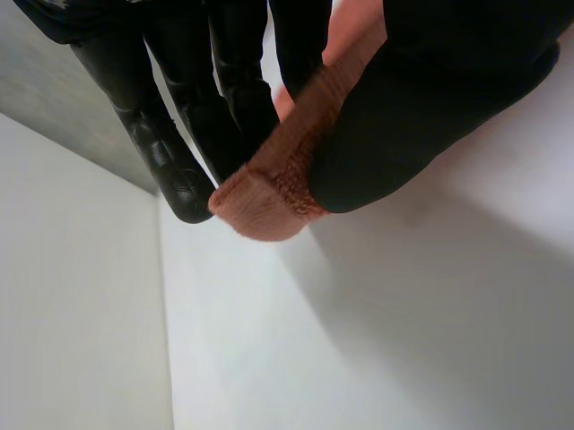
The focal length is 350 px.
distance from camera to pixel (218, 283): 35 cm.
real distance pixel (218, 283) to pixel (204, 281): 3 cm.
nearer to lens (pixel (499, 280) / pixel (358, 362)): Pixel (499, 280).
